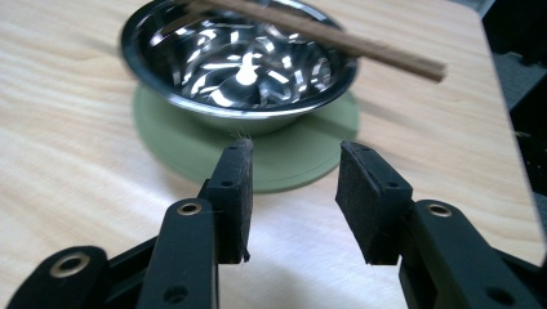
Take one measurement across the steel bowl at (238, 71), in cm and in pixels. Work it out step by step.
Real size ≈ 11.6 cm
Edge pixels: (122, 36), (327, 102)
Size in pixels = sqrt((327 - 122)^2 + (102 - 36)^2) = 215 px
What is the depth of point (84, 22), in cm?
24.7
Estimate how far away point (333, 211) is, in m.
0.160
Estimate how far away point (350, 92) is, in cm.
22.5
